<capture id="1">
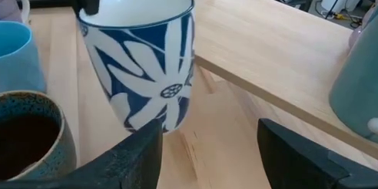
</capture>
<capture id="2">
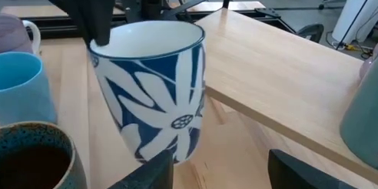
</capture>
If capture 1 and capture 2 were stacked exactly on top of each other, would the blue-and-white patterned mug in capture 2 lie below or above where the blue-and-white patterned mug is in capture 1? below
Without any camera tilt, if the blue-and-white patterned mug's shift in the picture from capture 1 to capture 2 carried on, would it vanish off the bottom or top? bottom
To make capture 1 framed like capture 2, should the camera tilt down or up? up
